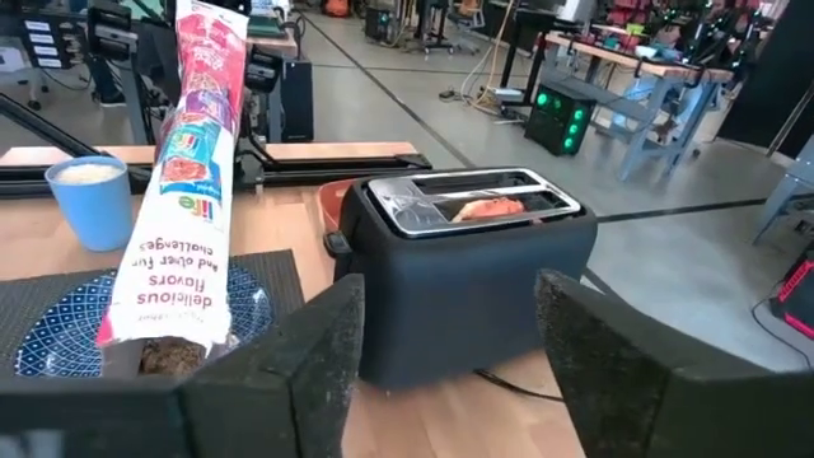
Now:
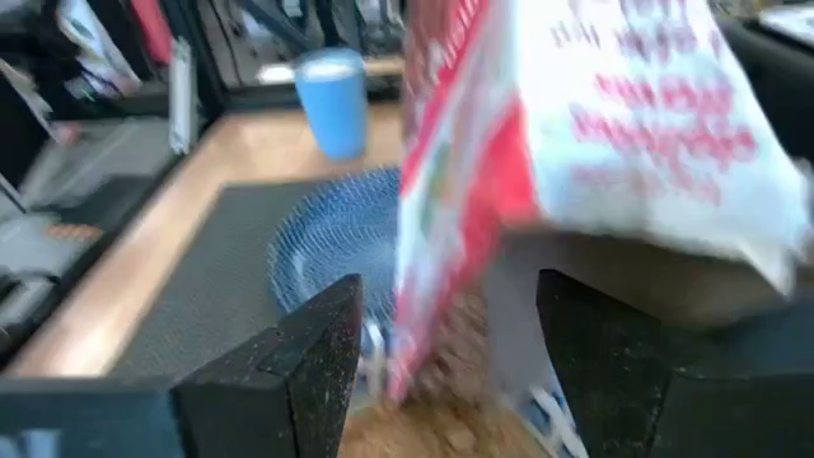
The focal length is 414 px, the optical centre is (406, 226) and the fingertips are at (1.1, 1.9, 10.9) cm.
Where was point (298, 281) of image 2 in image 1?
[49, 375]
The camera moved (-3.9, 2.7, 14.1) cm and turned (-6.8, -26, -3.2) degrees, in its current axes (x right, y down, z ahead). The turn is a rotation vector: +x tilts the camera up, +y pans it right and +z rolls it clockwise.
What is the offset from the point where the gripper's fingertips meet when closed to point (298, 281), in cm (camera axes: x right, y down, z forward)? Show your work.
Match in image 1: (49, 375)
Lens distortion: small
Without the rotation = (49, 375) rotated by (6.8, 26, 3.2) degrees = (298, 285)
Shift in y = 285 - 281 = 4 px, too small to triangulate
Estimated depth ≈ 32.0 cm
Right of the camera = (x - centre x) × depth / focal length = (298 - 406) × 32.0 / 414 = -8.3 cm
Down from the camera = (y - centre y) × depth / focal length = (281 - 226) × 32.0 / 414 = 4.3 cm
From the fingertips = (right, down, depth) - fingertips = (-8.3, 4.3, 32.0) - (1.1, 1.9, 10.9) = (-9.4, 2.4, 21.1) cm
Between the fingers? no
